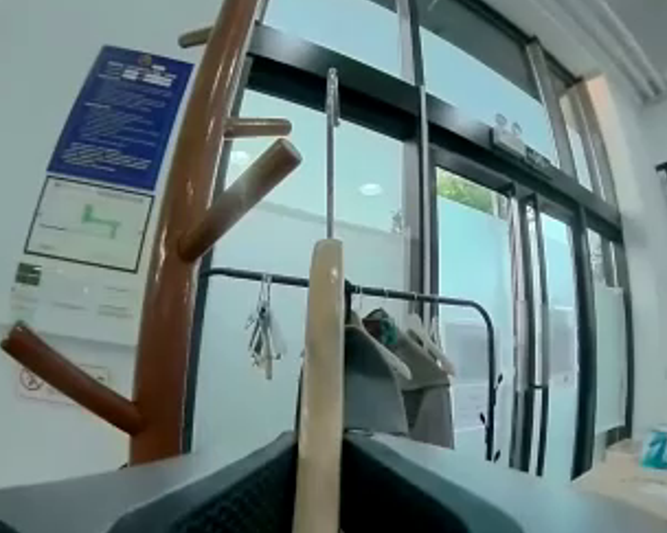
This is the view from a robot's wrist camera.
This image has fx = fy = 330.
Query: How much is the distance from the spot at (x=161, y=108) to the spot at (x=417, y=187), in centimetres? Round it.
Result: 114 centimetres.
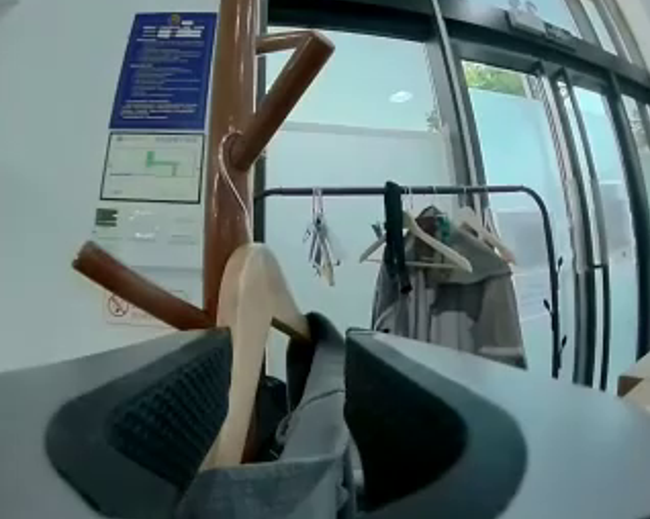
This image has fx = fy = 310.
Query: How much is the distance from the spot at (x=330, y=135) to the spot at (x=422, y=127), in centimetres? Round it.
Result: 46 centimetres.
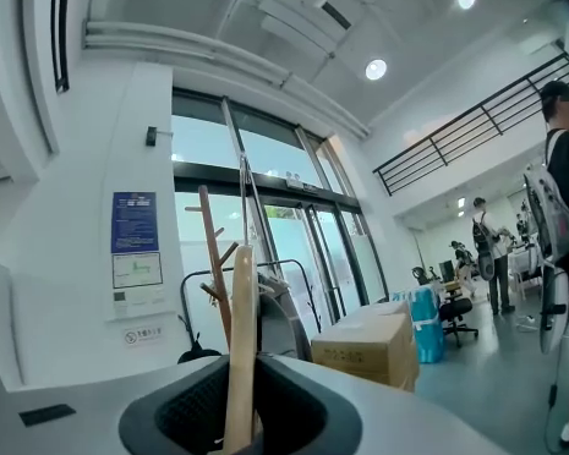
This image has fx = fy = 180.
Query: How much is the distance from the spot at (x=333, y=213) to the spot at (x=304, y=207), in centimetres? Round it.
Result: 76 centimetres.
